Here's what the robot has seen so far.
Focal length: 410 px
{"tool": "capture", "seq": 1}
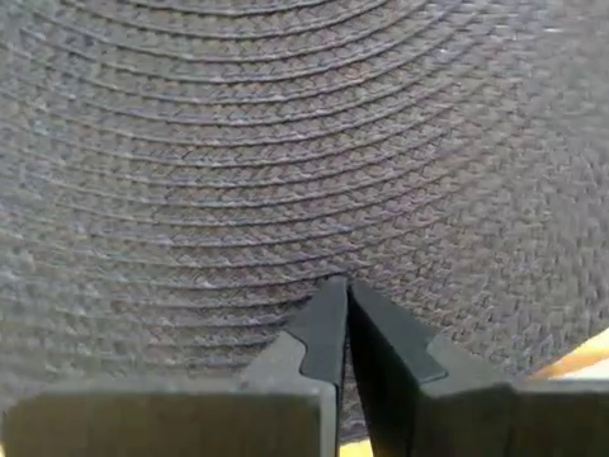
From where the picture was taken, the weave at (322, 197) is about 0.10m away.
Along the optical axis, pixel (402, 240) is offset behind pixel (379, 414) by 0.03m.
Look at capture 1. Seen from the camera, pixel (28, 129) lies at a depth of 0.09m.
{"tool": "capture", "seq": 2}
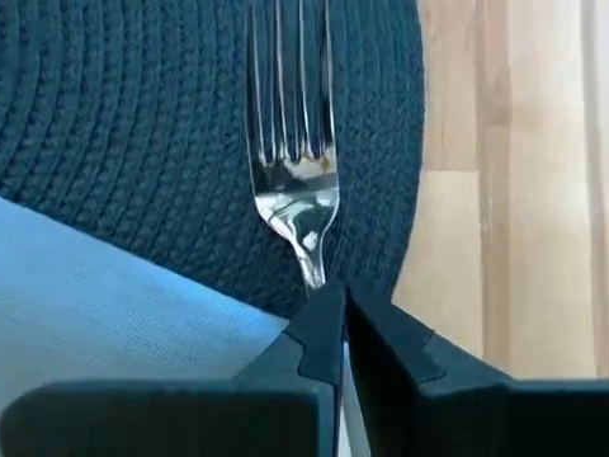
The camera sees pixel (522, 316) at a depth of 0.15m.
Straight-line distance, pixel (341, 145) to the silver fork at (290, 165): 0.02m.
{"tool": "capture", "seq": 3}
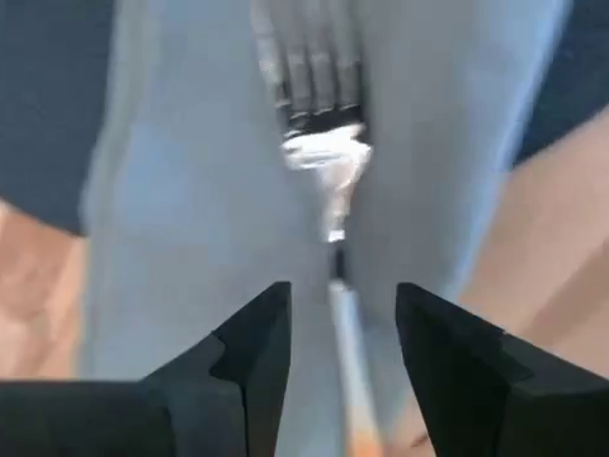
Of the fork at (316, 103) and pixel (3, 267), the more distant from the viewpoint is pixel (3, 267).
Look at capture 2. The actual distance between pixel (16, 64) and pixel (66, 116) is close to 0.02m.
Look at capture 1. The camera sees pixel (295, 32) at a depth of 0.10m.
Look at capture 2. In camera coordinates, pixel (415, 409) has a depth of 0.06m.
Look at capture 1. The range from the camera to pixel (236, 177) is 0.10m.
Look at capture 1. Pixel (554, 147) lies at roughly 0.11m from the camera.
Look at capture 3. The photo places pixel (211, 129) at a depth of 0.14m.
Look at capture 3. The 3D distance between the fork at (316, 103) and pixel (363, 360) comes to 0.09m.
